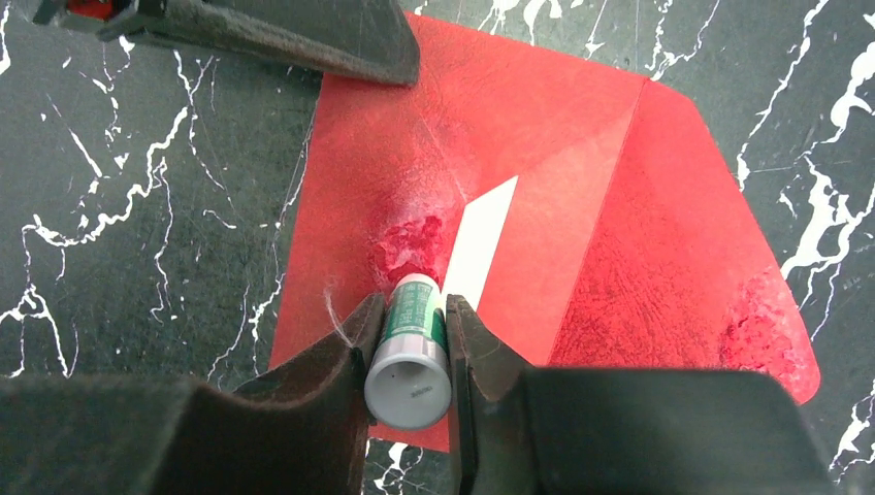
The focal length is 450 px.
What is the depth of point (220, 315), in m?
0.178
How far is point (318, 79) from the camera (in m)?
0.156
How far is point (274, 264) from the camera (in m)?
0.173
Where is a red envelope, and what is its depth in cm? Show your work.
Location: (536, 149)
Edges: (303, 187), (755, 219)
Size in pixels = √((755 - 303)² + (219 - 187)²) = 453 px
True size ≈ 16.2 cm
Distance = focal length × true size / size in pixels = 450 × 16.2 / 453 = 16.1 cm
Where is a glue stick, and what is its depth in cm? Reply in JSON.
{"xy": [409, 396], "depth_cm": 10.5}
